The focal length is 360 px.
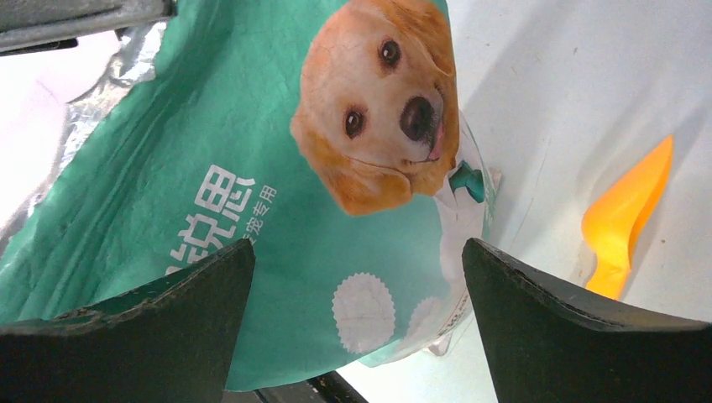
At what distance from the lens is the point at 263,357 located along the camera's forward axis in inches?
5.72

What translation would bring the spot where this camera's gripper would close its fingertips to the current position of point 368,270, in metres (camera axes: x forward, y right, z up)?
(0.021, 0.005, -0.015)

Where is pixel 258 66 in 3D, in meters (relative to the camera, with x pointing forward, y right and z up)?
(0.140, -0.039, 0.053)

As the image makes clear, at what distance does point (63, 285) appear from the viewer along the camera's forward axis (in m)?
0.112

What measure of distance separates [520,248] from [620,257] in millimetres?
94

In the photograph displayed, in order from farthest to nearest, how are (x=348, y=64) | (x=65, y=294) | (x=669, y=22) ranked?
(x=669, y=22) > (x=348, y=64) > (x=65, y=294)

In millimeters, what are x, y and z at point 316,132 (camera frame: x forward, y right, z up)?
(150, -18, 29)

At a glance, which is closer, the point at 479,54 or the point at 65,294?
the point at 65,294

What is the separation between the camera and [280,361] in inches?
5.89

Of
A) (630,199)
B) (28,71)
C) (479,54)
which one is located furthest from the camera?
(28,71)

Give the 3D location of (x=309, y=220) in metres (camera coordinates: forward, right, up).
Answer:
(0.153, -0.021, -0.007)

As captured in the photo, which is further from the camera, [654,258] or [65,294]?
[654,258]

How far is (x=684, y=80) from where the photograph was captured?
1.161ft

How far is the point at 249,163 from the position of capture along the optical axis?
137mm

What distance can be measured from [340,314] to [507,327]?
0.080m

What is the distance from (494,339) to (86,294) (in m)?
0.132

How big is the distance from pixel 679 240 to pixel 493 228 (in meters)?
0.158

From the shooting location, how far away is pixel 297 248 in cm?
15.1

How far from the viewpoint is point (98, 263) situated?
4.64 inches

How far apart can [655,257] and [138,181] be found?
0.398 meters

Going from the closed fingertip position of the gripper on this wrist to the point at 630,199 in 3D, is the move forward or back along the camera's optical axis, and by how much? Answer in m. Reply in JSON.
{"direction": "forward", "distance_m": 0.144}

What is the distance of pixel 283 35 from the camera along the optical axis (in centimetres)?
14.2

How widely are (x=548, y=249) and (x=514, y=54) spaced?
0.826 ft

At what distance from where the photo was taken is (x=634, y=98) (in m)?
0.370

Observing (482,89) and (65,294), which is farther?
(482,89)

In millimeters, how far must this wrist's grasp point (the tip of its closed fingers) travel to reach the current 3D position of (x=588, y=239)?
266

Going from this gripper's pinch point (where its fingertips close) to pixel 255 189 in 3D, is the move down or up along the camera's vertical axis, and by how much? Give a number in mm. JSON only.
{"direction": "up", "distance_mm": 22}
